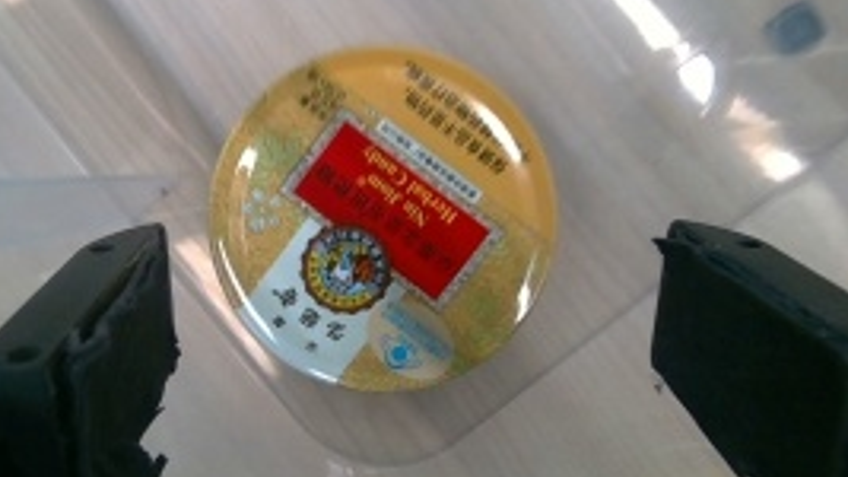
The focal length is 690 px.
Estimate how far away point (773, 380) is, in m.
0.07
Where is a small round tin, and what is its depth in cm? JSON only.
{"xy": [385, 198], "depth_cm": 13.6}
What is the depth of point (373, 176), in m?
0.14
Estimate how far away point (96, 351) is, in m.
0.07
